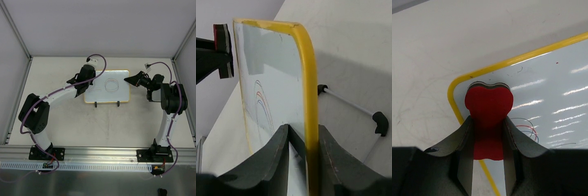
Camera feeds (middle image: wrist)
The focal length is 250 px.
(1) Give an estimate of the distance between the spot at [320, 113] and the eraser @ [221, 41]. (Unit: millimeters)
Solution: ~162 mm
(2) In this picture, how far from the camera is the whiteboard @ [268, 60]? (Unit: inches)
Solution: ~6.9 in
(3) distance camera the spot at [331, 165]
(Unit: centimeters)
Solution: ~8.5 cm
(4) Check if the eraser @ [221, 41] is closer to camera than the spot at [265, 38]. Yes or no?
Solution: No
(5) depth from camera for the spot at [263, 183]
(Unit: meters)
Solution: ~0.064 m
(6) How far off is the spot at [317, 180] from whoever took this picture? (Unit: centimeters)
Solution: ~11.8 cm
